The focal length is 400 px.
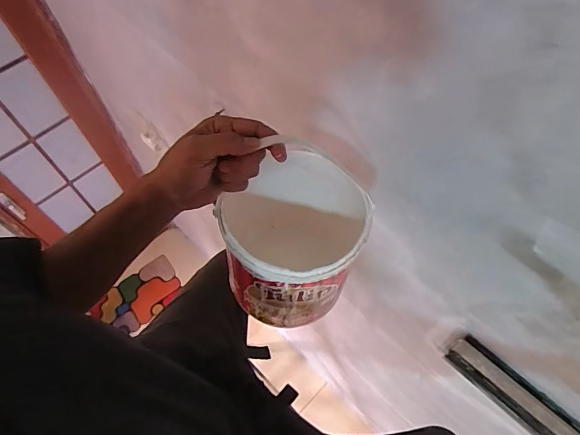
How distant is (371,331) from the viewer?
1079mm

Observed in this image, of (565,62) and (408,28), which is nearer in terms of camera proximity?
(565,62)

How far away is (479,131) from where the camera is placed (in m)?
0.429

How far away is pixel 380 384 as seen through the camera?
130.2 cm

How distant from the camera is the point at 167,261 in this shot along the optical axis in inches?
89.39

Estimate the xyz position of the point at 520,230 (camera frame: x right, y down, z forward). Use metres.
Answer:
(0.274, 0.016, 0.477)

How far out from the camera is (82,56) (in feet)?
4.558

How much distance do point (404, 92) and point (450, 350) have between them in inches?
22.15

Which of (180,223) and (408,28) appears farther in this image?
(180,223)

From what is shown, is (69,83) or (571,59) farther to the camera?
(69,83)

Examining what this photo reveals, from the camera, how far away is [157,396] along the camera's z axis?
328 mm

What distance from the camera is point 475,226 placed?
524 mm

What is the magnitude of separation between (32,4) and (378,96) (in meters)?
1.283

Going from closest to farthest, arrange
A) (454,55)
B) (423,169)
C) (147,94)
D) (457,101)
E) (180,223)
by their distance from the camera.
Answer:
(454,55)
(457,101)
(423,169)
(147,94)
(180,223)

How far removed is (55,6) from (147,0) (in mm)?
672

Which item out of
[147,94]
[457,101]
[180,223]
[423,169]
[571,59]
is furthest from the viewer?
[180,223]

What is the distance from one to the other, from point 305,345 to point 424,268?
123.8 centimetres

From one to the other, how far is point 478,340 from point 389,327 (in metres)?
0.287

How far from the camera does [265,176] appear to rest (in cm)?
53.6

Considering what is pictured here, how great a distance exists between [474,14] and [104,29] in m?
1.235

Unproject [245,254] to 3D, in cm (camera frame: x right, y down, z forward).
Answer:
(-4.8, 4.0, 42.8)

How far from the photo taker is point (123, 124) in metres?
1.622

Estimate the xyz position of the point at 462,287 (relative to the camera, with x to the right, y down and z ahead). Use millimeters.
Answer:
(274, 111, 634)
